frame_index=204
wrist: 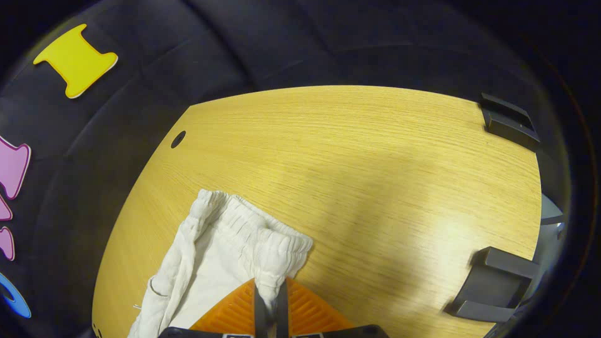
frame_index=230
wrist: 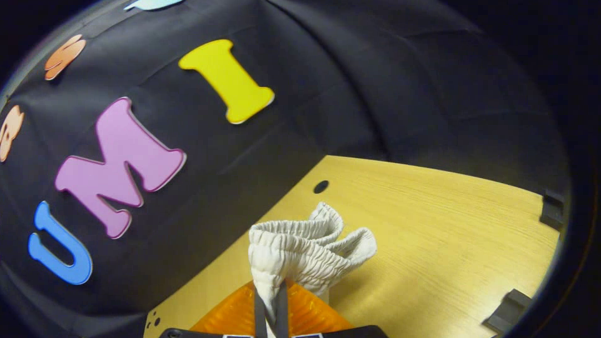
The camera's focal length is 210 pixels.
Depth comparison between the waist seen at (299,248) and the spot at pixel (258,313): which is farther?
The waist seen at (299,248).
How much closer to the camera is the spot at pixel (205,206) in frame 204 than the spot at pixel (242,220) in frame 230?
42.8 cm.
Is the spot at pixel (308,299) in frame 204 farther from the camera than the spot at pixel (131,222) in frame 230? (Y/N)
N.
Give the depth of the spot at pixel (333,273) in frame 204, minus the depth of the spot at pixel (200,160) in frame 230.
-38.3 cm.
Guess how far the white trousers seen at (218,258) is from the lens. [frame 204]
15.1 cm.
